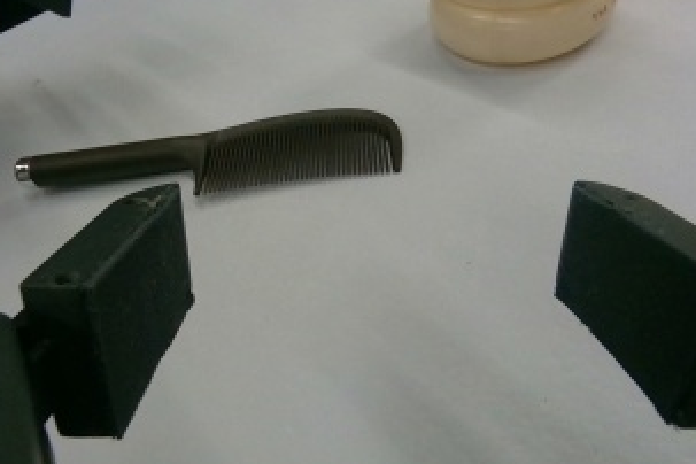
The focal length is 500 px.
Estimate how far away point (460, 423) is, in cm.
15.8
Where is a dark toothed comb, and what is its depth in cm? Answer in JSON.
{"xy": [325, 143], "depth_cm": 26.1}
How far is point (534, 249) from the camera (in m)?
0.20
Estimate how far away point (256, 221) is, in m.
0.24
